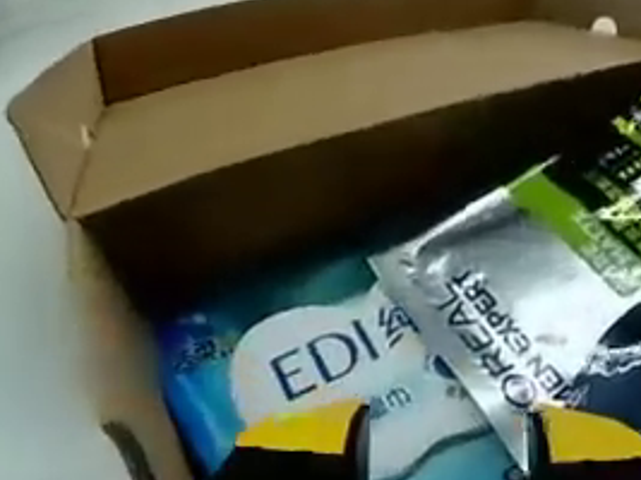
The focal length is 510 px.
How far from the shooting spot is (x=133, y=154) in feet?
0.597

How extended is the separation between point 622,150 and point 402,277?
0.363 ft

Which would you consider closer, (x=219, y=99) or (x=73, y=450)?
(x=73, y=450)

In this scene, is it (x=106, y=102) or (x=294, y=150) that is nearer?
(x=294, y=150)

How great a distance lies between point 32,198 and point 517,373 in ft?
0.867

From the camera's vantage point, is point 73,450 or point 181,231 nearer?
point 181,231

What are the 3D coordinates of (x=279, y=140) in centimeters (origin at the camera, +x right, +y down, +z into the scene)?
(-1.3, -3.0, 15.5)

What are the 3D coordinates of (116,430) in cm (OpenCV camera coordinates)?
(-5.3, 4.7, 11.2)

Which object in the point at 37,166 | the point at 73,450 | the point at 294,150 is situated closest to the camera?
the point at 37,166

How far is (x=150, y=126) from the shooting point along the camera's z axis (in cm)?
21.4

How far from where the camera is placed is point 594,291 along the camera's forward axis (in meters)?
0.158

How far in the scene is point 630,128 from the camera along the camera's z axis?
0.191m

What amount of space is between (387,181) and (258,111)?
0.208 feet

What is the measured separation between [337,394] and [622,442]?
0.336 feet

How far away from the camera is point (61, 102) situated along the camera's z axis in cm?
17.3

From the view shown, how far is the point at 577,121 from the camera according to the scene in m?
0.197

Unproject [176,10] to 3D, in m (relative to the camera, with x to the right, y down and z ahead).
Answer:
(-0.124, -0.174, 0.365)

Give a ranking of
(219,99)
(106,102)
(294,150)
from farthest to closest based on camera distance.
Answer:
(106,102), (219,99), (294,150)

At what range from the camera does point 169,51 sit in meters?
0.262

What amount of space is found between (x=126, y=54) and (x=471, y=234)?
0.207 m

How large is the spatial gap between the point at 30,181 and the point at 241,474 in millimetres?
258

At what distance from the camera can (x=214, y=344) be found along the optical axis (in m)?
0.182

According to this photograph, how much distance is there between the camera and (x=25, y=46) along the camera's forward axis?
1.142ft
